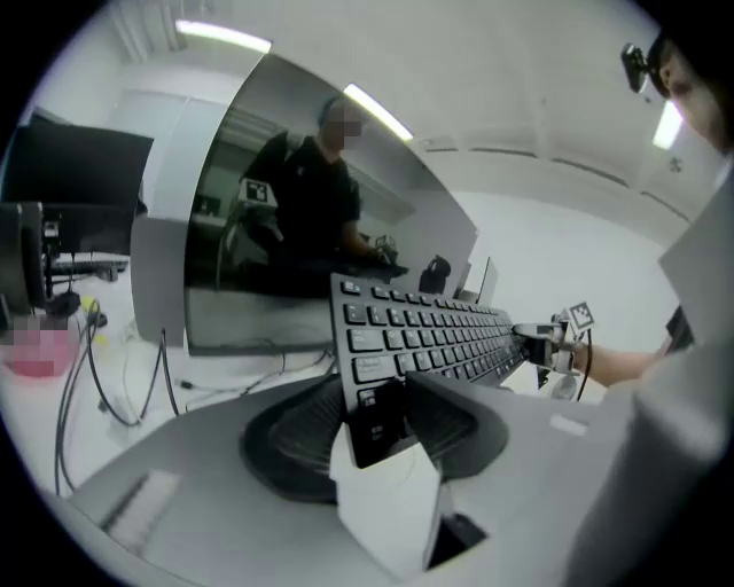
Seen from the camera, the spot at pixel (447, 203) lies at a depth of 33 centimeters.
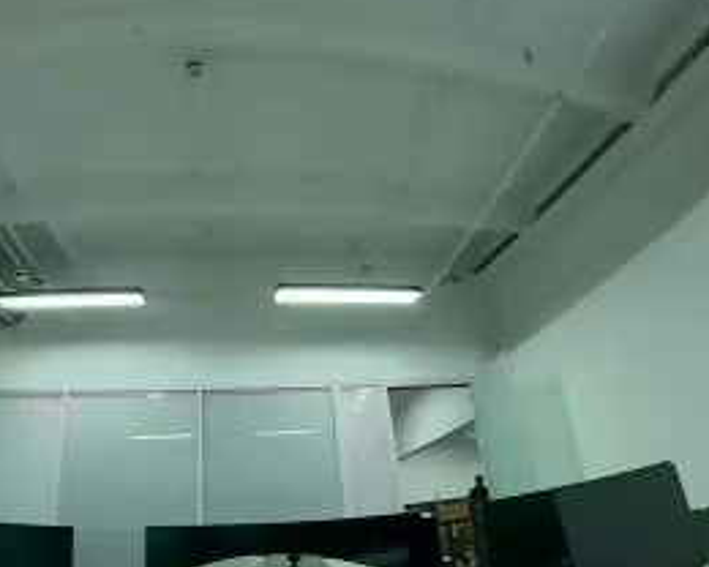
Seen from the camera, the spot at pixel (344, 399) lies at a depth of 348 centimeters.
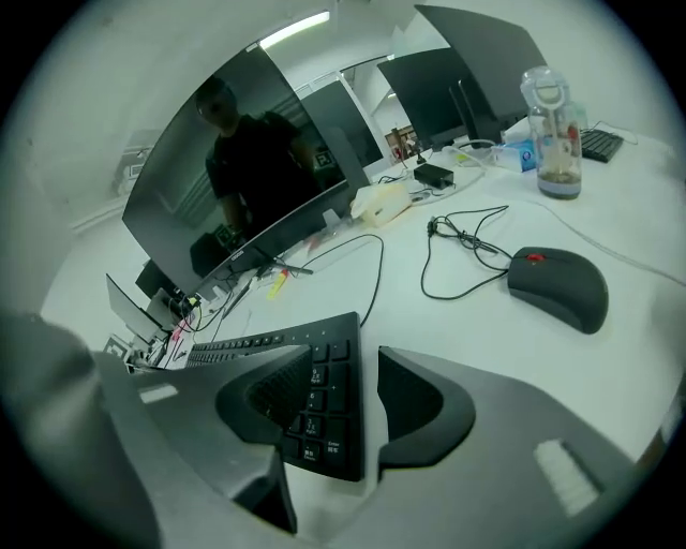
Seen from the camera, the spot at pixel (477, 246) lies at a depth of 18 centimeters.
